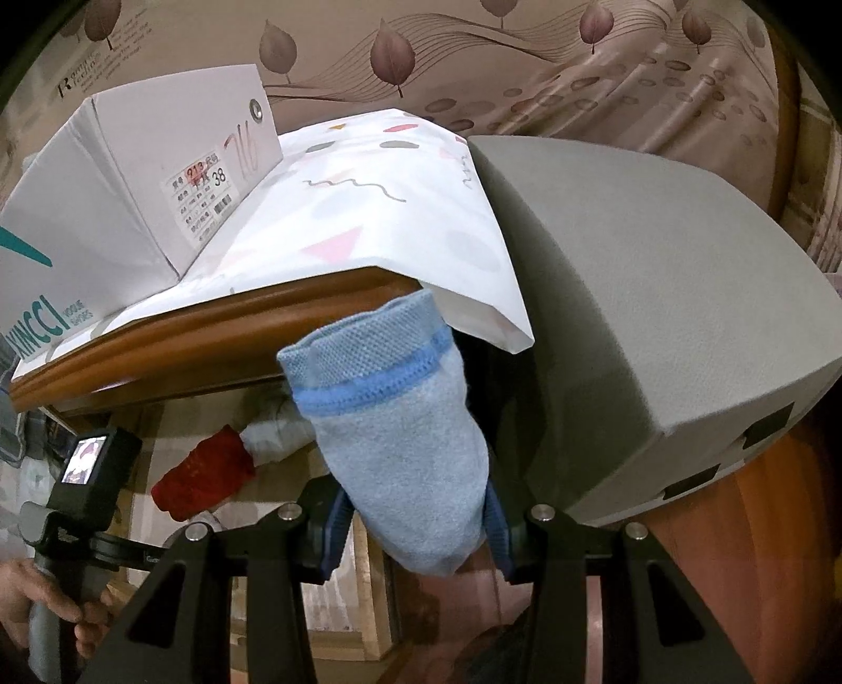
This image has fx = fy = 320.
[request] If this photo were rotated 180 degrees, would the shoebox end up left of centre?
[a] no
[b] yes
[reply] a
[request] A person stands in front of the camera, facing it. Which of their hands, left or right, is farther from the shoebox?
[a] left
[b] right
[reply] a
